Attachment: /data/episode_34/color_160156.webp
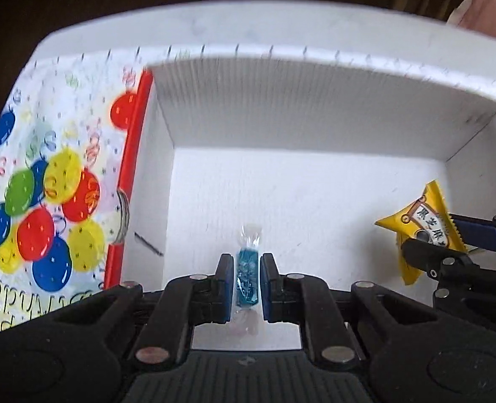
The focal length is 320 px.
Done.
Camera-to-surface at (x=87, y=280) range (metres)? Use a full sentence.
The surface at (x=87, y=280) sits 0.241 m from the camera.
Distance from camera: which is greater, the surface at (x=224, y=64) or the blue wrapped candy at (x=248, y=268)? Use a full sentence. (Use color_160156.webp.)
Comparing the surface at (x=224, y=64) with the blue wrapped candy at (x=248, y=268), the object at greater depth is the surface at (x=224, y=64).
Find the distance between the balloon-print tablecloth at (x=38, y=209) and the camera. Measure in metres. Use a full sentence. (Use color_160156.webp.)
The estimated depth of the balloon-print tablecloth at (x=38, y=209) from the camera is 0.259 m.
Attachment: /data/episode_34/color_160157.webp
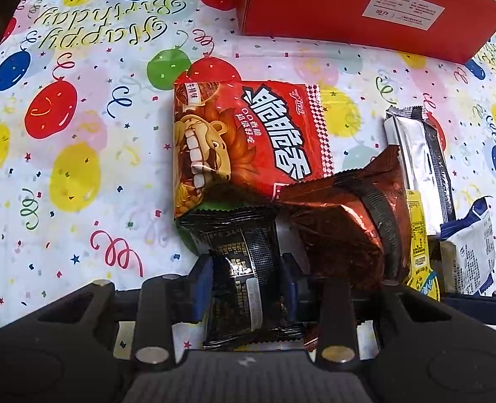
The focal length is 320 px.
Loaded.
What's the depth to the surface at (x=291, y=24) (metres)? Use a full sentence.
Seen from the camera, the surface at (x=291, y=24) lies at a depth of 0.237 m.
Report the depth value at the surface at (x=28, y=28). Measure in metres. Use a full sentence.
Seen from the camera, the surface at (x=28, y=28) lies at a depth of 0.220 m.
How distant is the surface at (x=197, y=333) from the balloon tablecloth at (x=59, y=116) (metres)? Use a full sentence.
Going straight from the balloon tablecloth at (x=59, y=116) to the surface at (x=197, y=333) covers 0.177 m.
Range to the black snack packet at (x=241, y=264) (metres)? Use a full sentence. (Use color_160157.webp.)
The distance from the camera to the black snack packet at (x=241, y=264) comes out to 0.149 m.
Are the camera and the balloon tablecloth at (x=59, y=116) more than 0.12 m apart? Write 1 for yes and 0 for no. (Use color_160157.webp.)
1
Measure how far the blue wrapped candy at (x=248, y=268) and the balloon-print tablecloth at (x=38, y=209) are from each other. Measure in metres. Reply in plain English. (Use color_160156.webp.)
Straight-line distance, the blue wrapped candy at (x=248, y=268) to the balloon-print tablecloth at (x=38, y=209): 0.236 m.
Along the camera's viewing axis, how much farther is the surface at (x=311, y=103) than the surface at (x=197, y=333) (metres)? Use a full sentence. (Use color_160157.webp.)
The additional distance from the camera to the surface at (x=311, y=103), beyond the surface at (x=197, y=333), is 0.054 m.
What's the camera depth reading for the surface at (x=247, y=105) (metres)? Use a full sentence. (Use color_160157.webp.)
The range from the camera to the surface at (x=247, y=105) is 0.187 m.
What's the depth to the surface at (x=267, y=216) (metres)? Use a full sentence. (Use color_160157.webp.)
In camera coordinates, the surface at (x=267, y=216) has a depth of 0.165 m.
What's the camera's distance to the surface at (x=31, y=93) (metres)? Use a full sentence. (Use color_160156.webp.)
The range from the camera to the surface at (x=31, y=93) is 0.305 m.
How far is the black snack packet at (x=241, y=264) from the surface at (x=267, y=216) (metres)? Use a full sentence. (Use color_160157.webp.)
The Euclidean distance from the black snack packet at (x=241, y=264) to the surface at (x=267, y=216) measures 0.030 m.
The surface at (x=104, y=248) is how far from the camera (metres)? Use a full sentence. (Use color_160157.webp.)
From where the picture was taken, the surface at (x=104, y=248) is about 0.174 m away.
